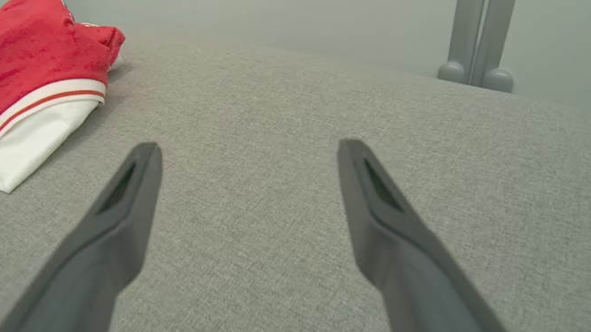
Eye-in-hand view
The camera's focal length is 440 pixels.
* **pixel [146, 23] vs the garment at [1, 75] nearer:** the garment at [1, 75]
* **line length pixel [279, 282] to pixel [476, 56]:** 58.2 centimeters
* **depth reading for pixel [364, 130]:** 33.8 centimeters
